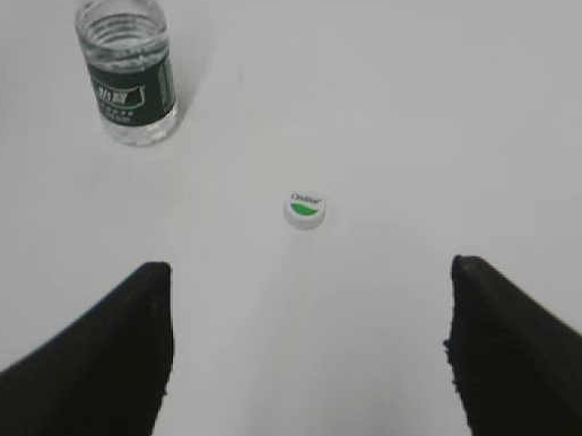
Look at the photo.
Q1. Is it wrong to say that the bottle @ 120,16 sits left of the white cap @ 306,208 from the camera's point of view?
A1. no

Q2. Which direction should a lid resting on the bottle @ 120,16 be shifted in the image to cover the white cap @ 306,208 instead, right or left?
A2. right

